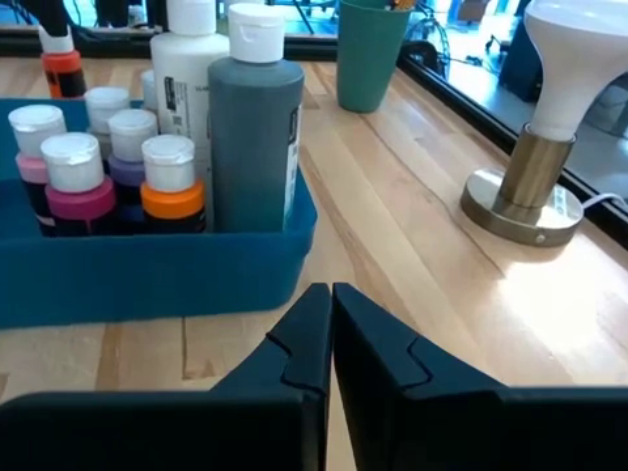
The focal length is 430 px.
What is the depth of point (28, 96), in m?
0.509
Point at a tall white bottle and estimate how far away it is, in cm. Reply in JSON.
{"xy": [186, 47], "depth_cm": 23.2}
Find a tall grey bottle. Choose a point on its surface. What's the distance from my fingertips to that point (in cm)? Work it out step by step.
Where the fingertips would meet: at (339, 306), depth ≈ 10.9 cm
Tall grey bottle: at (255, 83), depth ≈ 20.3 cm
Ahead = object depth - fingertip depth = 20.3 - 10.9 = 9.4 cm
Right of the fingertips ≈ -3.1 cm
Down from the fingertips ≈ -9.0 cm
Distance = √(ahead² + right² + down²) = √(9.4² + (-3.1)² + (-9.0)²) = 13.4 cm
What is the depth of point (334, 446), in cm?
20.5
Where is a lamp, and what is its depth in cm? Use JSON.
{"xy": [595, 37], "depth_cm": 25.6}
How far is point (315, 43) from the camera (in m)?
0.735
